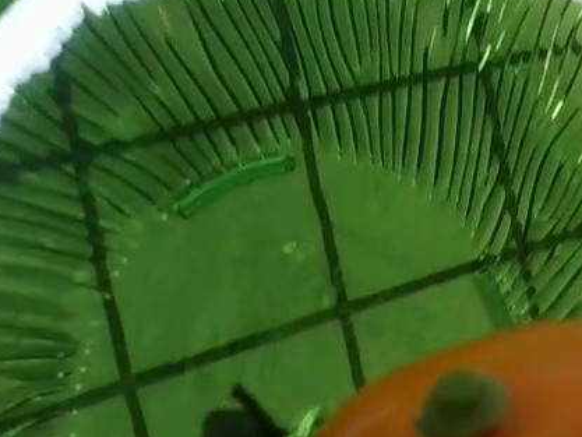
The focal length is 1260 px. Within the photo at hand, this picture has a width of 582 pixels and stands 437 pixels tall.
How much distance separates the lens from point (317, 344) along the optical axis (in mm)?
250

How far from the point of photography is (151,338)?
22.6 cm

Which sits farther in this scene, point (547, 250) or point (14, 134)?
point (547, 250)

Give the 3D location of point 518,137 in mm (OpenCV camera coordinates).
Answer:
(50, -18, 286)

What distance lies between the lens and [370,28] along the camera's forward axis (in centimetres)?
25.8

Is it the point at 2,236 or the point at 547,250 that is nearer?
the point at 2,236

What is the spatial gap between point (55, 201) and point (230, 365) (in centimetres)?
4.8

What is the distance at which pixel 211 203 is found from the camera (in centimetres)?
23.7

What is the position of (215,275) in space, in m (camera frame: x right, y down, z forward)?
(-0.014, 0.011, 0.236)

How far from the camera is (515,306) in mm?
285

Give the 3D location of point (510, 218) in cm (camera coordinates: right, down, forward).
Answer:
(4.8, 0.0, 28.6)

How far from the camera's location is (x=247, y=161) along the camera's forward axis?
0.243 meters

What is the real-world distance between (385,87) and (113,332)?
82mm

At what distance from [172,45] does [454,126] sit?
0.076 m

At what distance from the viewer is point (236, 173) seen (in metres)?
0.241

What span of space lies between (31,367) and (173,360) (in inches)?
1.15

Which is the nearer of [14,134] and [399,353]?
[14,134]

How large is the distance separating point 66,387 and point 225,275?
1.56 inches

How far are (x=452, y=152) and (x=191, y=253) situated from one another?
72 mm

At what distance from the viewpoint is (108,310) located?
0.725 feet

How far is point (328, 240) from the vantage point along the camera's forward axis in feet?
0.834
